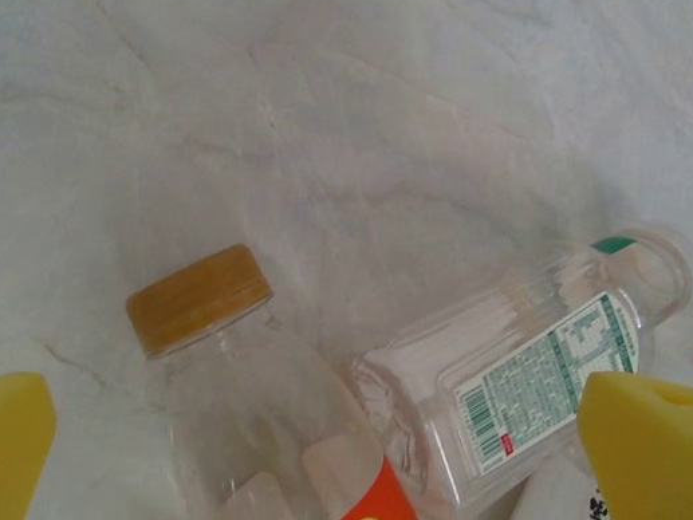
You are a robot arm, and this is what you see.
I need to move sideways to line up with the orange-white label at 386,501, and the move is 1.9 centimetres right.
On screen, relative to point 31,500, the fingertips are higher.
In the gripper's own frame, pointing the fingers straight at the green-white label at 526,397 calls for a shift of 6.3 centimetres right and 4.8 centimetres down.
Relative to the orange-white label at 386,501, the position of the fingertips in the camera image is higher.
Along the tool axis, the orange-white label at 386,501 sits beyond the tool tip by 2.1 centimetres.
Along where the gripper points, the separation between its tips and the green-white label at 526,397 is 4.5 centimetres.
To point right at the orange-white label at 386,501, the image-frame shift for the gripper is down.
